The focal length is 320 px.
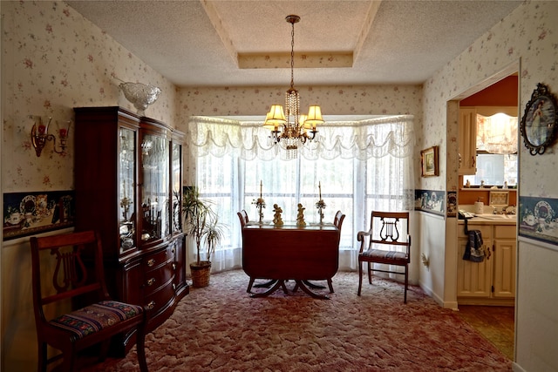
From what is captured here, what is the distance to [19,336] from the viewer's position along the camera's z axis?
6.17 feet

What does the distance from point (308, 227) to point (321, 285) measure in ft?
2.64

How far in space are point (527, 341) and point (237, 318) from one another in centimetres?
219

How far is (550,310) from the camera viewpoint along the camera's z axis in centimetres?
188

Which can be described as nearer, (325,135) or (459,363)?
(459,363)

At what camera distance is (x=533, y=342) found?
2025 mm

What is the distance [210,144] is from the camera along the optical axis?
4297 millimetres

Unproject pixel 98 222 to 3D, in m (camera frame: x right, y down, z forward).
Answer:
(-1.28, 0.26, 2.26)

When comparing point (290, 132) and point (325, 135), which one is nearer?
point (290, 132)

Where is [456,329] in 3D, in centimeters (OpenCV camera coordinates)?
(153, 124, 275)

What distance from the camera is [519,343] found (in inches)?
84.8

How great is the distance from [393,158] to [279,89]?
1724 mm

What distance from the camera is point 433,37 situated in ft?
8.80

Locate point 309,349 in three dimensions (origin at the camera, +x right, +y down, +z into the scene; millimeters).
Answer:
(234, 1238, 2412)

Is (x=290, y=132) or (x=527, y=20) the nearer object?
(x=527, y=20)

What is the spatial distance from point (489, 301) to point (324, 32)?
3143mm

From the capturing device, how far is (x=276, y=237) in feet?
11.1

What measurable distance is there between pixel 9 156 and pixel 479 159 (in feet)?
14.6

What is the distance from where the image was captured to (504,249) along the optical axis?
10.5 feet

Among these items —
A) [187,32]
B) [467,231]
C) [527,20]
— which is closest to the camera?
[527,20]

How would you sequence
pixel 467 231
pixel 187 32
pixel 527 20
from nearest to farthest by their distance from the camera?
pixel 527 20 < pixel 187 32 < pixel 467 231

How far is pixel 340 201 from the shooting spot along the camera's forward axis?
453 cm

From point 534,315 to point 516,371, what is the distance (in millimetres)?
439
